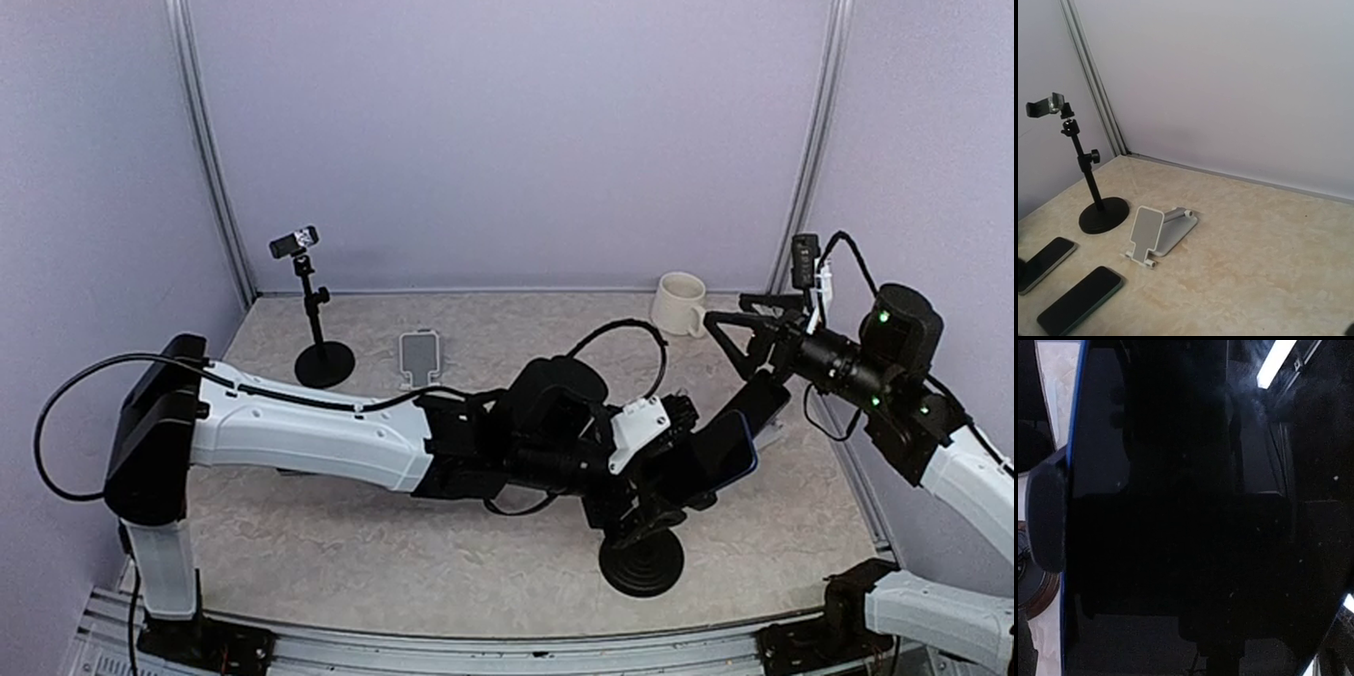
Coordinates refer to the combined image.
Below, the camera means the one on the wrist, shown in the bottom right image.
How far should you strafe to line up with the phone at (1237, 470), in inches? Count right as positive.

0.5

